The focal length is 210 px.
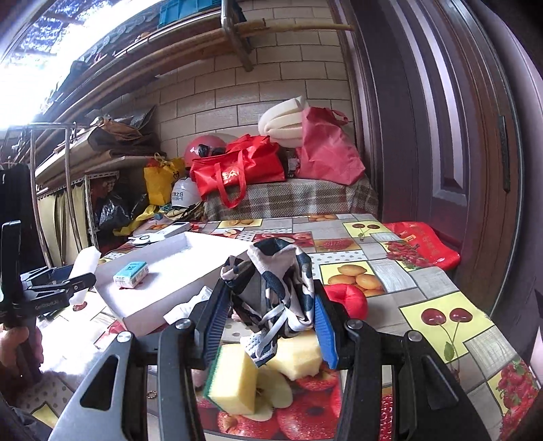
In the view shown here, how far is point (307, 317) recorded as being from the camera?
0.304ft

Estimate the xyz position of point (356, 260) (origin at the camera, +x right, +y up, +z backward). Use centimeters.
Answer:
(17.8, -6.2, -39.8)

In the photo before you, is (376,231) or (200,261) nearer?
(200,261)

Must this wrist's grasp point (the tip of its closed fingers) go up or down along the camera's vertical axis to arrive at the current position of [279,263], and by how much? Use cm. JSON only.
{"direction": "up", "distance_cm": 2.0}

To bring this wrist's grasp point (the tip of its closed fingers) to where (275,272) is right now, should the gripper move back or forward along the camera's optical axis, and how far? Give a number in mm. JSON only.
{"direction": "back", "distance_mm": 30}

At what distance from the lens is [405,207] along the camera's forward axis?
755 millimetres

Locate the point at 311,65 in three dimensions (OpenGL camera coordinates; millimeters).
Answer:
(253, 982, -949)

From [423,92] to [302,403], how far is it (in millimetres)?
984

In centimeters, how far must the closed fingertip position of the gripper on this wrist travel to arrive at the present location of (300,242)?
39.8

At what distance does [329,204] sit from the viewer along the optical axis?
79.6 cm

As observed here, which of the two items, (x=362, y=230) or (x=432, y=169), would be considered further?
(x=432, y=169)

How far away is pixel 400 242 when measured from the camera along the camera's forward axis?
0.436m

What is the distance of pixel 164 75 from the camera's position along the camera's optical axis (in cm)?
103.3

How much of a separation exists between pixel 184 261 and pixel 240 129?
0.926m

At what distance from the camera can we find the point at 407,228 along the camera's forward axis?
2.307 feet

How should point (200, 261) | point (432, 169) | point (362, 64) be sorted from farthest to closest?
point (362, 64)
point (432, 169)
point (200, 261)

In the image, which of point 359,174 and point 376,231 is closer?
point 376,231

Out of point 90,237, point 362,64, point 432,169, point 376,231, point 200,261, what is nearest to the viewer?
point 200,261

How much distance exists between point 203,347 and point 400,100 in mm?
1003

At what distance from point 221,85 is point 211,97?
0.096 m

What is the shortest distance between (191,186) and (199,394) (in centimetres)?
98.8

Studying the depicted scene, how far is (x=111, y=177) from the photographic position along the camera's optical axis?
3.450 ft

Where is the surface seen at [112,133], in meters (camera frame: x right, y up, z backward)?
(-0.797, 0.491, -0.758)

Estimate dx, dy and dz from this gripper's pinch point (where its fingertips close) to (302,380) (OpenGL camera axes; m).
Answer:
(0.031, -0.110, -0.034)

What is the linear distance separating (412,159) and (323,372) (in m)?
0.879

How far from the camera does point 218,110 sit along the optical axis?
42.92 inches

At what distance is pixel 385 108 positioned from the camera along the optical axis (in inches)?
25.76
